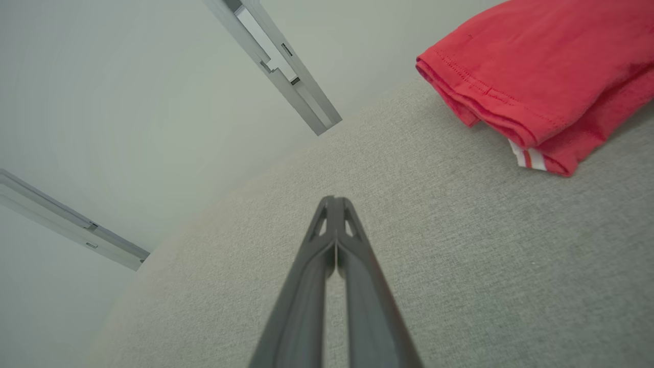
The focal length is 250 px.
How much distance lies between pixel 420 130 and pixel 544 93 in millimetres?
121

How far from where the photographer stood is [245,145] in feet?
2.649

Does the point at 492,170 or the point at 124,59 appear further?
the point at 124,59

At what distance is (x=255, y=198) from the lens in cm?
42.6

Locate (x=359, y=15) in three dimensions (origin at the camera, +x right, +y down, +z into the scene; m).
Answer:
(0.077, -0.398, 0.596)

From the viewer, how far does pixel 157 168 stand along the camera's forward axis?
854 mm

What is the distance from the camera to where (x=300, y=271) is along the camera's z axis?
7.1 centimetres

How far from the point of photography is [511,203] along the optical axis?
0.554 feet

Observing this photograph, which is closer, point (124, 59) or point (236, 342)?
point (236, 342)

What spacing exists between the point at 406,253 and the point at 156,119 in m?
0.831

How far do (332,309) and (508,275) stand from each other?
12.4 cm

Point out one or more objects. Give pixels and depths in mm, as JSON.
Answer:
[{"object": "garment", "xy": [536, 77], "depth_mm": 170}]

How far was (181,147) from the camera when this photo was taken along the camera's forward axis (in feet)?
2.645

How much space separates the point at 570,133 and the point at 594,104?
0.077 feet

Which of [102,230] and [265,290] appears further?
[102,230]

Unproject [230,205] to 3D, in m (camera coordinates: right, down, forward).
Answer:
(-0.185, 0.045, 0.480)

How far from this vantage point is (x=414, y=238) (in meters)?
0.196

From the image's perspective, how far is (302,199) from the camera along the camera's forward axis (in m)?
0.325
